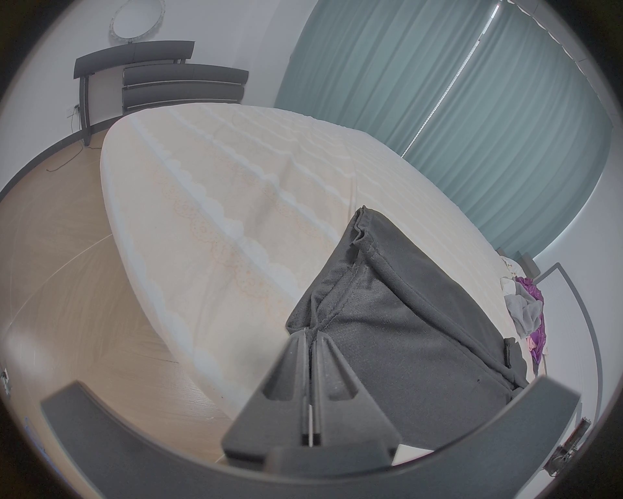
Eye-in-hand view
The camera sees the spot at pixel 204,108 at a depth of 26 centimetres.
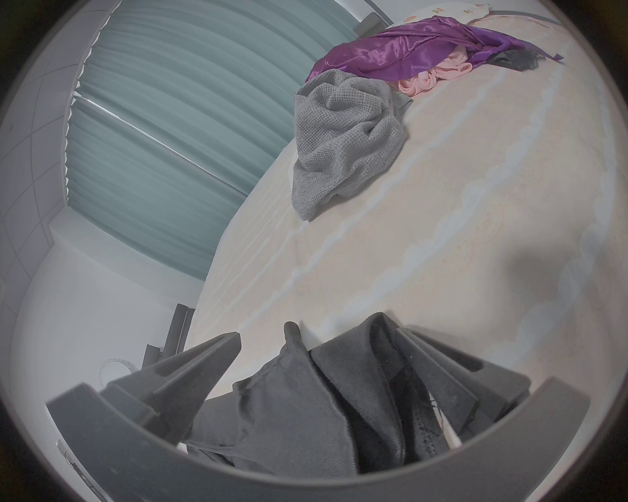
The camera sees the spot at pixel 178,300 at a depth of 190 centimetres.
